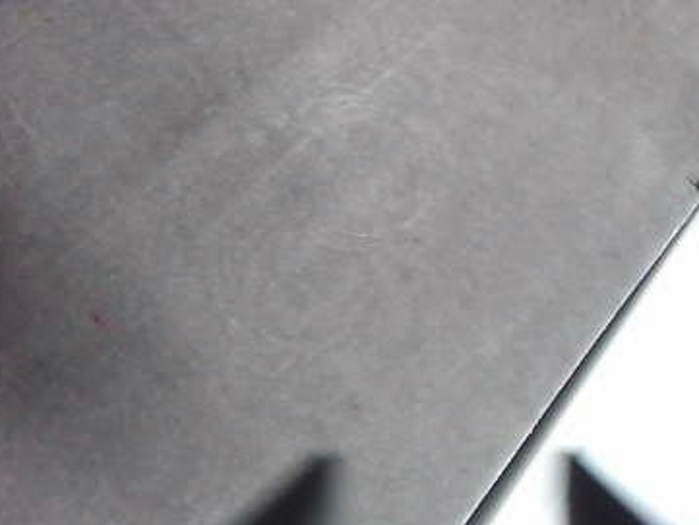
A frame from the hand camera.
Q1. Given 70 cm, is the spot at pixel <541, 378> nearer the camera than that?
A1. Yes

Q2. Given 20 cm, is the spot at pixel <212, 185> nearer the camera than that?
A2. No

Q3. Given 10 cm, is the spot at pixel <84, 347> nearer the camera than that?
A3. No

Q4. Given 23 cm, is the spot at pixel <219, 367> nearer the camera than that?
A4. No

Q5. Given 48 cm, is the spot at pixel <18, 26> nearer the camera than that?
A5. Yes

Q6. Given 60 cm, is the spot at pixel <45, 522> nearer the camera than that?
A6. Yes

